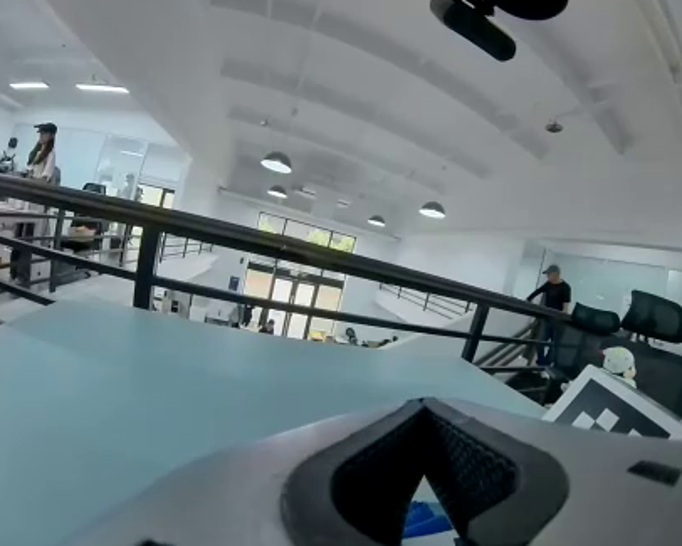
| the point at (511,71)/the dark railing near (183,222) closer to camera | the dark railing near (183,222) |
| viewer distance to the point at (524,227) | 4.1 metres |
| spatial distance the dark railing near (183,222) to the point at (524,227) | 5.3 metres |
